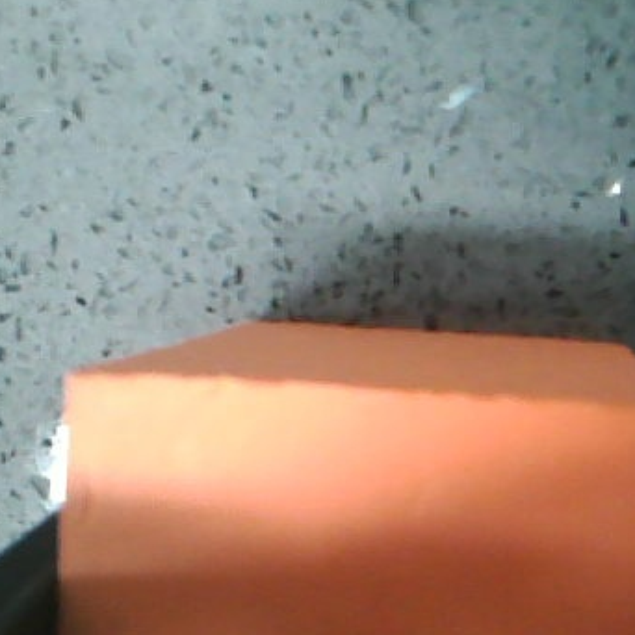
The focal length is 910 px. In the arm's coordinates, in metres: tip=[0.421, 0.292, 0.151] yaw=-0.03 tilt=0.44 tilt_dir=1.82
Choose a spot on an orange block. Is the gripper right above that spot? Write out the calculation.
Orange block: pixel (370, 530)
Spot straight below the gripper: (451, 515)
Offset right in the picture ≈ -0.003 m
Offset up in the picture ≈ 0.005 m
Picture right, in the arm's axes = (cos(yaw), sin(yaw)) = (cos(-0.03), sin(-0.03)) = (1.000, -0.030)
Picture up, in the arm's axes = (-sin(yaw), cos(yaw)) = (0.030, 1.000)
Move = offset right × picture right + offset up × picture up = -0.003 × (1.000, -0.030) + 0.005 × (0.030, 1.000) = (-0.003, 0.005) m
New position = tip + move = (0.421, 0.292) + (-0.003, 0.005) = (0.418, 0.297) m
Distance to move = √((-0.003)² + 0.005²) = 0.006 m
Lined up (within 0.02 m)? 0.006 < 0.02, so yes
